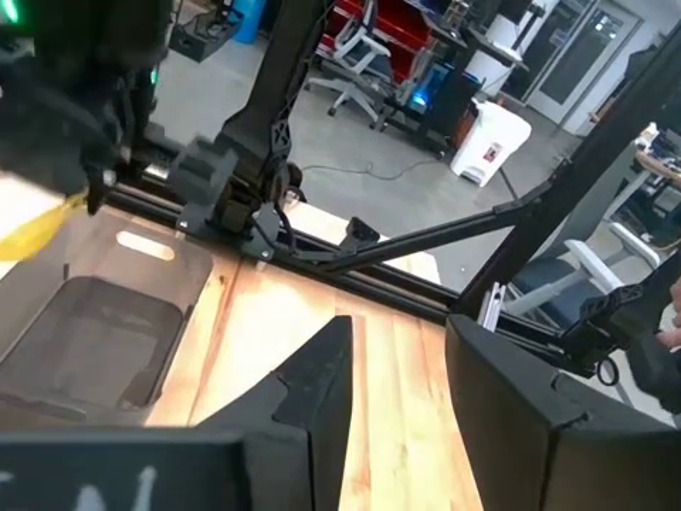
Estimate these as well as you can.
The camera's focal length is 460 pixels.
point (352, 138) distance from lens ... 137.8 inches
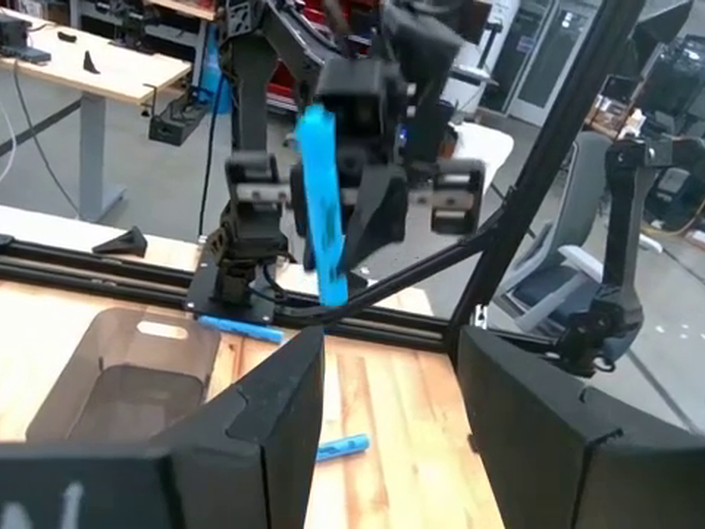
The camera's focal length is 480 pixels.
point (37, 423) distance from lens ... 15.5 inches
